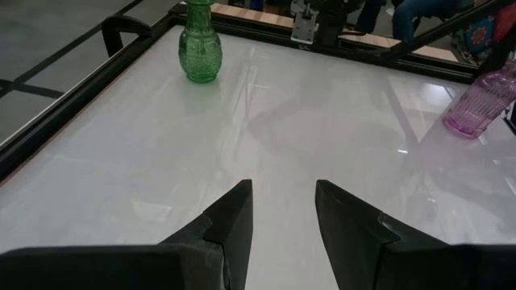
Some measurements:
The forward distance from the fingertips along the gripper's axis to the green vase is 14.0 inches.
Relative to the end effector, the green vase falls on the left.
